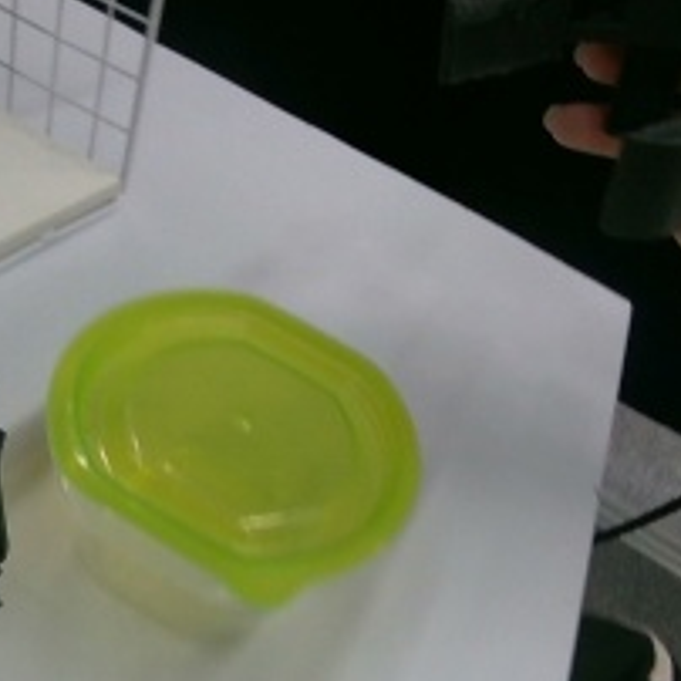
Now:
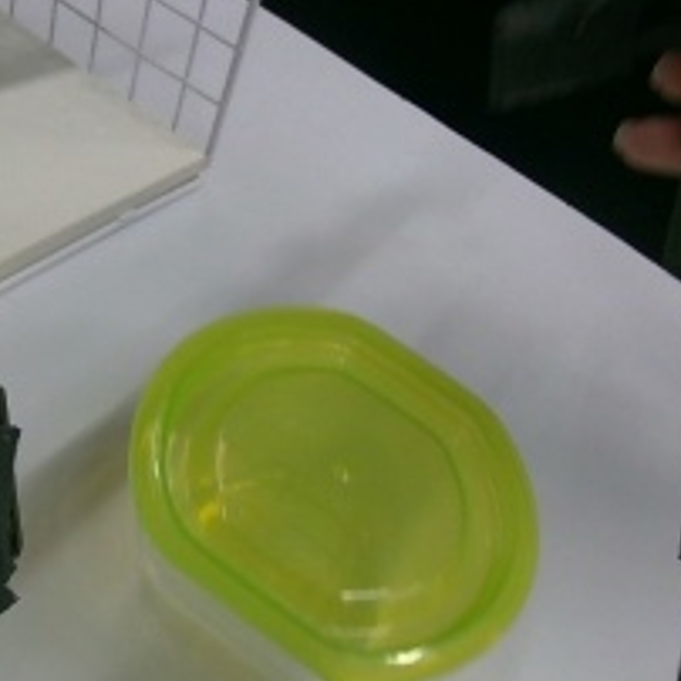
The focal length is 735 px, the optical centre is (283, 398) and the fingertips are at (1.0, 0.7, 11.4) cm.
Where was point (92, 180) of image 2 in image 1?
[14, 204]
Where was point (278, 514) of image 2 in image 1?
[190, 462]
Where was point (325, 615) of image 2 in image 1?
[236, 537]
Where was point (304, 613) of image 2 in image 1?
[219, 537]
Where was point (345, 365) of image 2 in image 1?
[243, 336]
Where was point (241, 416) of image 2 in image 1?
[148, 384]
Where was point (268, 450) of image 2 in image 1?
[175, 411]
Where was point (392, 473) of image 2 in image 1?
[289, 422]
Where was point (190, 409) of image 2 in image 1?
[100, 381]
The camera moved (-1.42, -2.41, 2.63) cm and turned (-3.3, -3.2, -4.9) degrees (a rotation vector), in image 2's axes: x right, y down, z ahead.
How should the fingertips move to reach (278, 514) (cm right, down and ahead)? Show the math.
In image 1: (190, 462)
Lens distortion: small
Corrected for the turn = (190, 462) rotated by (3.3, 3.2, 4.9) degrees = (228, 413)
Shift in y = 413 - 514 = -101 px
Pixels from centre = 413 - 398 = 15 px
Depth = (focal length * move down - pixels from centre * move ahead) / shift = (735 * (-2.41) - 15 * 2.63) / (-101) = (-1771.35 - 39.45) / (-101) = -1810.8 / (-101) = 17.9 cm
Right of the camera = (x - centre x) * depth / focal length = (278 - 283) * 17.9 / 735 = -0.1 cm
Down from the camera = (y - centre y) * depth / focal length = (514 - 398) * 17.9 / 735 = 2.8 cm
From the fingertips = (right, down, depth) - fingertips = (-0.1, 2.8, 17.9) - (1.0, 0.7, 11.4) = (-1.1, 2.1, 6.5) cm
Is that point where the fingertips would close? no
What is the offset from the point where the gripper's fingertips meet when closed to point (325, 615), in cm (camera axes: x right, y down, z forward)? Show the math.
In image 1: (236, 537)
Lens distortion: small
Corrected for the turn = (236, 537) rotated by (3.3, 3.2, 4.9) degrees = (268, 491)
Shift in y = 491 - 615 = -124 px
Pixels from centre = 491 - 398 = 93 px
Depth = (focal length * move down - pixels from centre * move ahead) / shift = (735 * (-2.41) - 93 * 2.63) / (-124) = (-1771.35 - 244.59) / (-124) = -2015.94 / (-124) = 16.3 cm
Right of the camera = (x - centre x) * depth / focal length = (325 - 283) * 16.3 / 735 = 0.9 cm
Down from the camera = (y - centre y) * depth / focal length = (615 - 398) * 16.3 / 735 = 4.8 cm
From the fingertips = (right, down, depth) - fingertips = (0.9, 4.8, 16.3) - (1.0, 0.7, 11.4) = (-0.1, 4.1, 4.9) cm
Is that point where the fingertips would close? no
